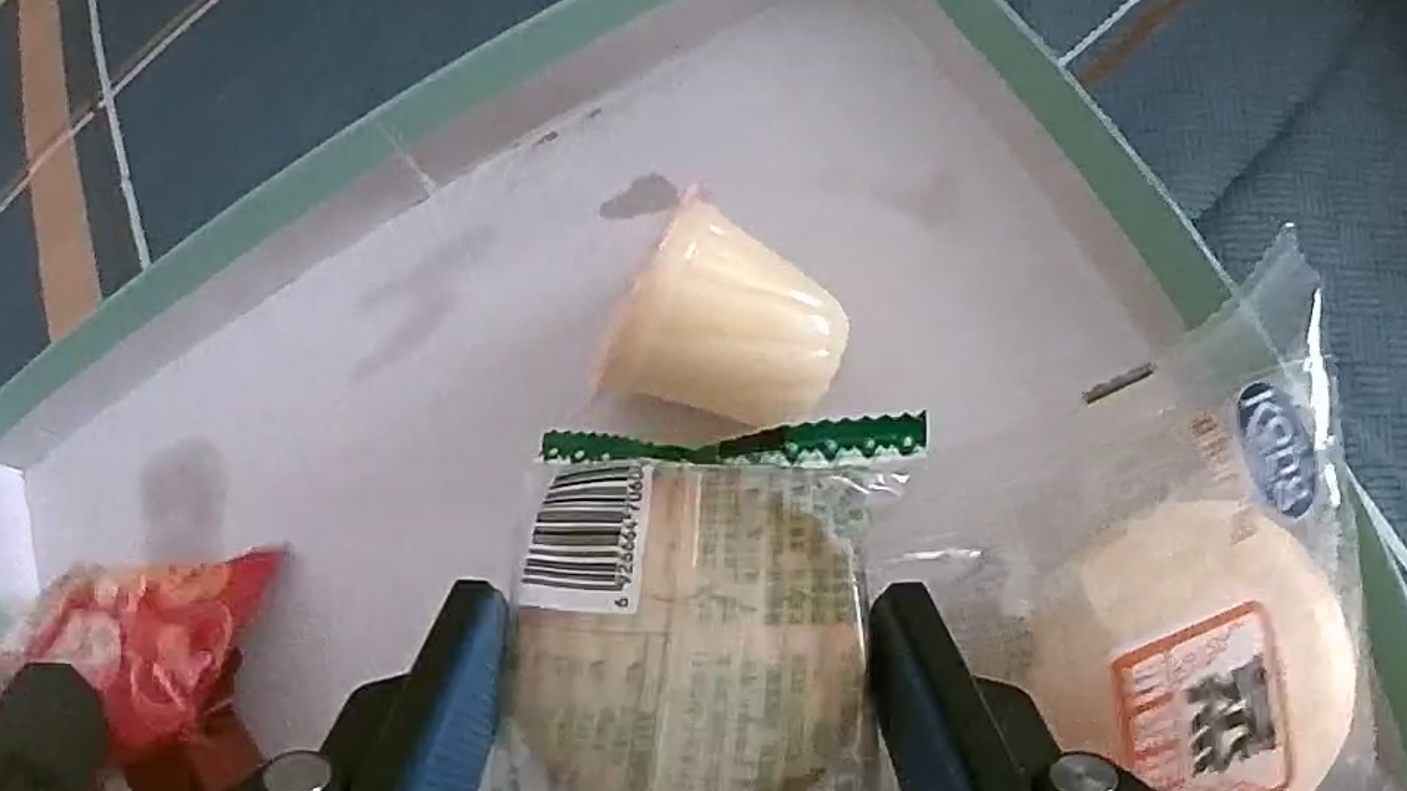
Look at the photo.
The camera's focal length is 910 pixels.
Input: With the jelly cup as the goal, is the required motion of the tray at (988, 59) to the left or to the right in the image?
Output: Left.
Input: If the robot picked up the round cake, which horizontal direction would it need to carry it to reach the tray at (988, 59)?
Output: Right.
Input: What depth direction, closer to the camera or farther from it, takes the round cake to the tray at (988, 59)?
Output: Farther.
Input: to bring the round cake to the jelly cup, closer to camera or farther from camera?
Output: Farther.
